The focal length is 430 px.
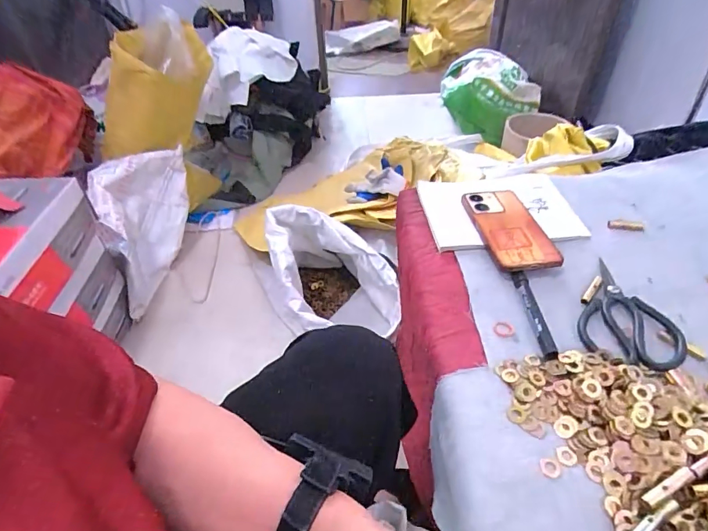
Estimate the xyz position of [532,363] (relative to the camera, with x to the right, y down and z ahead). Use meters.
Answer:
(0.177, 0.097, 0.429)

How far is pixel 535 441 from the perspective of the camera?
375 millimetres

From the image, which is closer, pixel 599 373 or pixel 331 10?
pixel 599 373

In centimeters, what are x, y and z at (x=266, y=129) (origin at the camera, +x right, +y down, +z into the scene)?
(-24.6, -38.1, 121.5)

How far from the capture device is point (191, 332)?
1.00m

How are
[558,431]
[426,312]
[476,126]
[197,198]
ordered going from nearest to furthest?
[558,431]
[426,312]
[197,198]
[476,126]

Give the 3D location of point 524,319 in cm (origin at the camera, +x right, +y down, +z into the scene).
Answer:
(18.0, 5.7, 45.8)

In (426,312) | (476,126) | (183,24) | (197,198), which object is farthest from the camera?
(476,126)

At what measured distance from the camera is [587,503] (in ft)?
1.11

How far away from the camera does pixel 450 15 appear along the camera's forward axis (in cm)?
200.2

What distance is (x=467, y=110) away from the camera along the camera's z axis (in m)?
1.38

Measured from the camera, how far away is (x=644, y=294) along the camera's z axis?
0.48 meters

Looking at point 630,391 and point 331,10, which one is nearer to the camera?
point 630,391

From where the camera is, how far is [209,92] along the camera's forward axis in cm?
115.5

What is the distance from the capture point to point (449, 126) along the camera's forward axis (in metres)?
1.47

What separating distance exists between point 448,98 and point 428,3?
3.164 feet

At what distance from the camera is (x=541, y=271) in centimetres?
51.5

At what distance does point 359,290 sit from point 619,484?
2.259ft

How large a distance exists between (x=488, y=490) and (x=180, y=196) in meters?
0.97

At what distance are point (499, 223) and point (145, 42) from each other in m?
0.84

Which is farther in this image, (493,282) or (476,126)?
(476,126)

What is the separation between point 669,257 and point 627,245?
4.6cm

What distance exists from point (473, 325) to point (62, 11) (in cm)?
133.6
